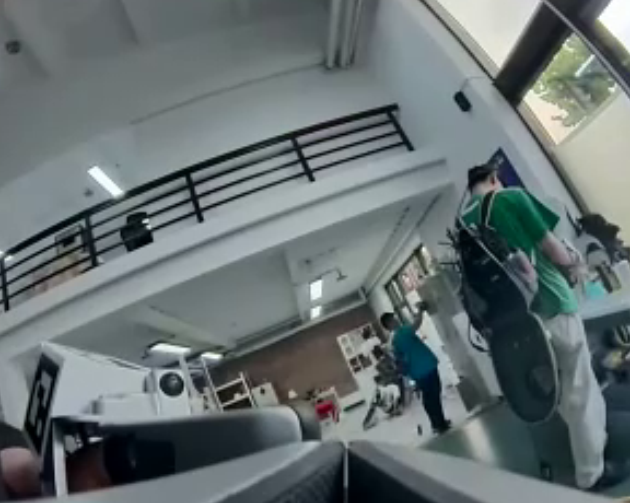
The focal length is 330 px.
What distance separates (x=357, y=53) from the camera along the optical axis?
412.0 centimetres

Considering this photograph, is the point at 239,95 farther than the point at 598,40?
Yes

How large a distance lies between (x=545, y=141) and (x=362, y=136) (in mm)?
2008

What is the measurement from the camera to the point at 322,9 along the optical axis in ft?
13.540

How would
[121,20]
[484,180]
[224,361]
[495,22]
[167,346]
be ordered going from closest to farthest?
[484,180] → [495,22] → [121,20] → [167,346] → [224,361]

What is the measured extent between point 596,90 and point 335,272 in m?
3.731

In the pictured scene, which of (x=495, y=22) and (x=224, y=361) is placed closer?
(x=495, y=22)

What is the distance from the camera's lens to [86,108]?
3819 millimetres

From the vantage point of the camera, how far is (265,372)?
610.1cm

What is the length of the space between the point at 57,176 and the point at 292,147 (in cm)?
322.1

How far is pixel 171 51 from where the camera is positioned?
153.36 inches

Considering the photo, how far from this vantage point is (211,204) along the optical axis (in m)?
3.451

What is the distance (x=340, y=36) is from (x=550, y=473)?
4754 mm

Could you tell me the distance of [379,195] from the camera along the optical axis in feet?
10.566

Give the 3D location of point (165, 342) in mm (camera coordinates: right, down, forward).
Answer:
(-2285, 1337, 4688)

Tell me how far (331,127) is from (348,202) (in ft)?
3.700

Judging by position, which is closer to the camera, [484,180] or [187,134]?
[484,180]

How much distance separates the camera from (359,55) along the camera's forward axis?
4148 mm

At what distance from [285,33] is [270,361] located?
5.501m

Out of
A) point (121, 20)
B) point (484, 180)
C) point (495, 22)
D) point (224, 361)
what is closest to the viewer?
point (484, 180)

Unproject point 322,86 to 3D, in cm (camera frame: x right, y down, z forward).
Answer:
(7.6, -214.3, 408.8)

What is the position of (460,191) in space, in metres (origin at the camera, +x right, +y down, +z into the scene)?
(1.509, -0.650, 3.247)

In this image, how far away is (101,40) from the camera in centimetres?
353.6
